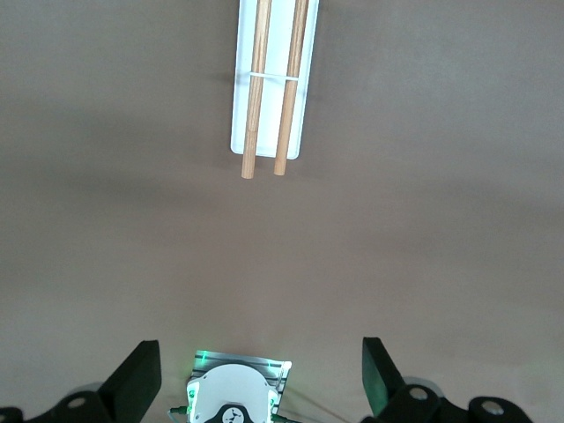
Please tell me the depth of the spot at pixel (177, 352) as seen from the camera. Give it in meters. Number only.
0.685
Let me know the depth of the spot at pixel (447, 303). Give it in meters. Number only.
0.673
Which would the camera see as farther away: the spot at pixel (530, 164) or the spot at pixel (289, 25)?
spot at pixel (530, 164)
